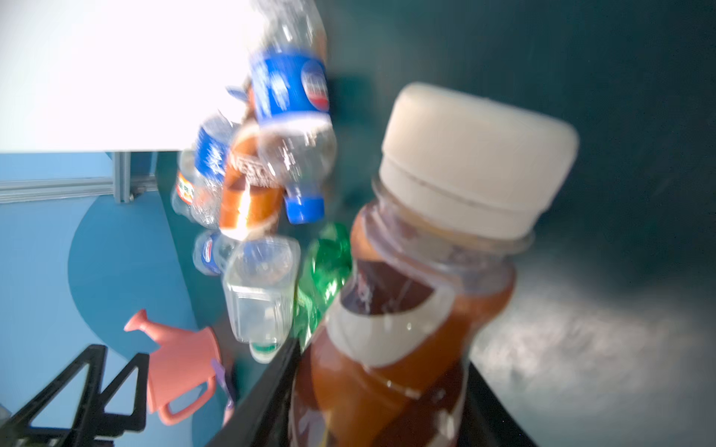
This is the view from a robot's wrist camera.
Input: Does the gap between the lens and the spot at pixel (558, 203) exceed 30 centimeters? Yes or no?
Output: no
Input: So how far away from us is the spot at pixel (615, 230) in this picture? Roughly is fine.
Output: 11 centimeters
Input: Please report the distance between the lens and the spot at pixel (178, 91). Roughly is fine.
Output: 26 centimeters
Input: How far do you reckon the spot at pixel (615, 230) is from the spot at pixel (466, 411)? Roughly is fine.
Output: 10 centimeters
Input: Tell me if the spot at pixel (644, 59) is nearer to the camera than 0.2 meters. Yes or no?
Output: yes
